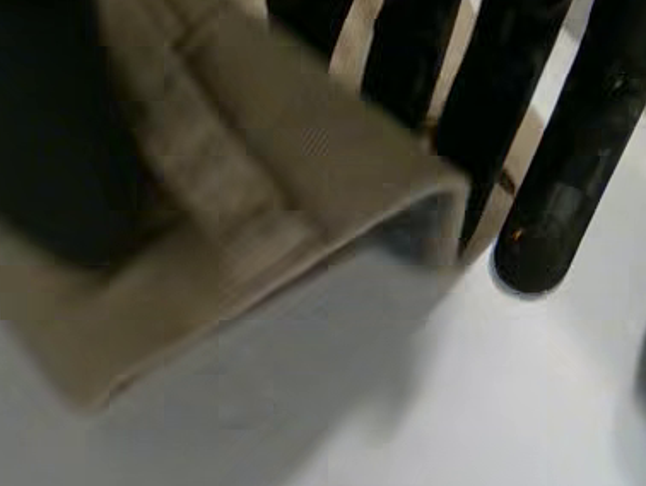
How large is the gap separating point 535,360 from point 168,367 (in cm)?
13.2

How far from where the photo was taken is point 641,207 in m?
0.391

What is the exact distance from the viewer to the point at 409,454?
0.161 metres

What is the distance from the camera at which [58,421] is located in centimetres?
11.7

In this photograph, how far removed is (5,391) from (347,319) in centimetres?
8.9

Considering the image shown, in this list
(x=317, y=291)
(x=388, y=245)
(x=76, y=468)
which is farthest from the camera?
(x=388, y=245)

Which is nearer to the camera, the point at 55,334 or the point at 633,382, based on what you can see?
the point at 55,334

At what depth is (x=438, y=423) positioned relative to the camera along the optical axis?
17.4 centimetres

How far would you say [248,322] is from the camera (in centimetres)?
15.8

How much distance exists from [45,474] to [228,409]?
4.0 centimetres

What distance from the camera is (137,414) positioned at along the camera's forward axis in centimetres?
12.6

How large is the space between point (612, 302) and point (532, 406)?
103mm

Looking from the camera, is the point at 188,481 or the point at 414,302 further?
the point at 414,302

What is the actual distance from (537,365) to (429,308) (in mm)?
45

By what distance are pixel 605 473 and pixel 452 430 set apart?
63mm

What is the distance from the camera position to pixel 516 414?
7.67 inches

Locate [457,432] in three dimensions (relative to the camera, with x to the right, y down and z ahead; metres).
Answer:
(0.036, 0.050, 0.176)

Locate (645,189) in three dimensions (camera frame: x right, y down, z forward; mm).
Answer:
(200, -33, 420)

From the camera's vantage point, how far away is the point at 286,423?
14.5 centimetres

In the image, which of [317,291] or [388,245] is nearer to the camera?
[317,291]

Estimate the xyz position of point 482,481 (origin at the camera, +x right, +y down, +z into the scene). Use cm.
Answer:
(4.1, 6.1, 16.9)

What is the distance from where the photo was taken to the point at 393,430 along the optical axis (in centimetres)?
16.3

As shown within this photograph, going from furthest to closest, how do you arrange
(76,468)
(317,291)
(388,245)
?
(388,245) > (317,291) > (76,468)
